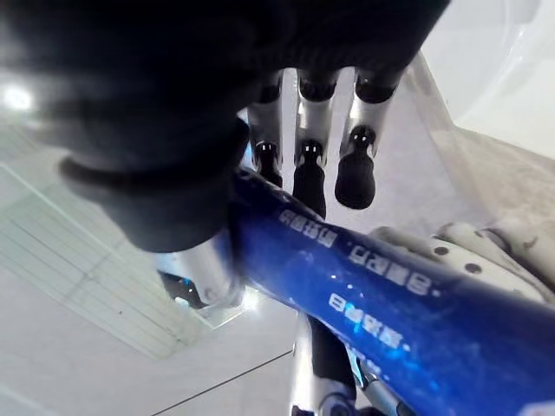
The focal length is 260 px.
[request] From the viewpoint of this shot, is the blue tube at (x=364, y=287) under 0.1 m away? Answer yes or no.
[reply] yes
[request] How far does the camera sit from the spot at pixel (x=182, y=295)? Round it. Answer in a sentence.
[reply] The range from the camera to the spot at pixel (x=182, y=295) is 0.09 m.
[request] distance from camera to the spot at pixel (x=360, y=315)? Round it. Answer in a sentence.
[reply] The z-distance from the camera to the spot at pixel (x=360, y=315) is 0.07 m.
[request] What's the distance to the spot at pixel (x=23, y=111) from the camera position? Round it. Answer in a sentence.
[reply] From the viewpoint of this photo, the spot at pixel (x=23, y=111) is 0.05 m away.
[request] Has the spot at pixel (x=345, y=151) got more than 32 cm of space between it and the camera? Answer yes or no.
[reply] no
